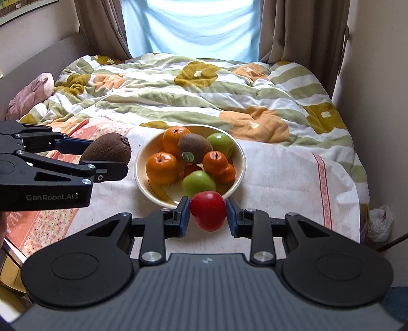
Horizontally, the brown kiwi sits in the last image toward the left.
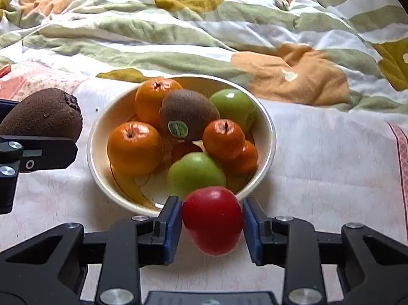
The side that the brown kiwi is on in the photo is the left.
